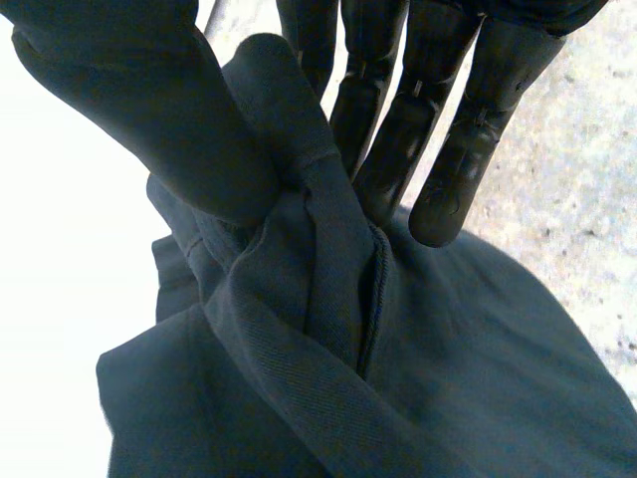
Please report the distance between the lens and the point at x=552, y=269.
Answer: approximately 425 mm
Tell me how far it is between the point at x=603, y=203 and the point at x=579, y=233.
Answer: approximately 38 mm
Report the point-to-point distance between the point at x=616, y=229 and the point at x=608, y=230.
Answer: approximately 7 mm
distance from camera to the point at x=603, y=203?
Answer: approximately 405 mm
I'd like to know the distance between the point at x=566, y=289 and the point at x=596, y=275.
Answer: approximately 31 mm
